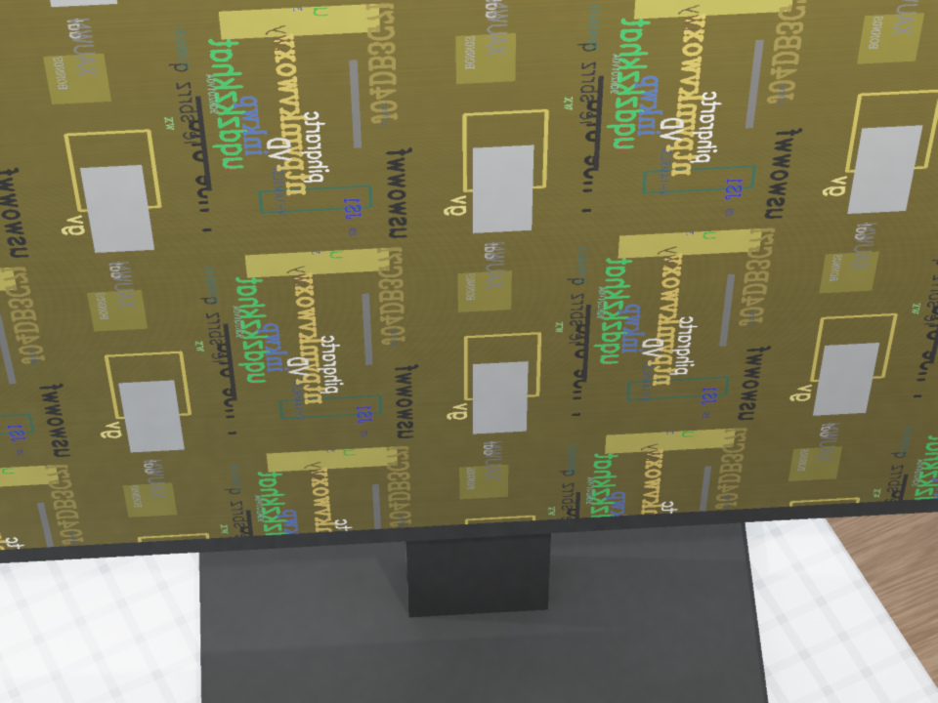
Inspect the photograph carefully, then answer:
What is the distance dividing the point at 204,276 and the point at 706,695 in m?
0.310

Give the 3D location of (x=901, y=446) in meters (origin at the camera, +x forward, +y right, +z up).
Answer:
(1.097, 0.156, -0.034)

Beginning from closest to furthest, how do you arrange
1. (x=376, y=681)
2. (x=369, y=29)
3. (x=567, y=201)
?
1. (x=369, y=29)
2. (x=567, y=201)
3. (x=376, y=681)

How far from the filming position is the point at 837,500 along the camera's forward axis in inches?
44.33

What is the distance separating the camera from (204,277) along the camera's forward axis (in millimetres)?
983

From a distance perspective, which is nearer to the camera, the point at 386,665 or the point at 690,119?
the point at 690,119

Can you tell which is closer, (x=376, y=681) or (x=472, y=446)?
(x=472, y=446)

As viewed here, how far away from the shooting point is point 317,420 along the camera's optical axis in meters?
1.058

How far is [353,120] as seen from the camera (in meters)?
0.920

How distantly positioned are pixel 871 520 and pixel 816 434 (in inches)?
34.40

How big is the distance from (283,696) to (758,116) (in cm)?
36.2

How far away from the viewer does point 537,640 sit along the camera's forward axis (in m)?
1.195

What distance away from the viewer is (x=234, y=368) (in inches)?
40.47

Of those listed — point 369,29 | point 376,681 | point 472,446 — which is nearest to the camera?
point 369,29

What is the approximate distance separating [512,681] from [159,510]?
169 millimetres

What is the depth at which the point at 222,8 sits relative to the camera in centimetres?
87.3

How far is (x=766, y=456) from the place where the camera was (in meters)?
1.097

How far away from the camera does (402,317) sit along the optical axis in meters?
1.009

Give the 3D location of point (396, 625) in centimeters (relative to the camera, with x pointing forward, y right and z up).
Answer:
(119.9, -2.9, -10.8)

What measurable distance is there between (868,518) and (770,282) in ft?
3.162

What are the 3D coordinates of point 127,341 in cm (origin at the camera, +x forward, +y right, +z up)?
(101.0, -11.3, 0.3)
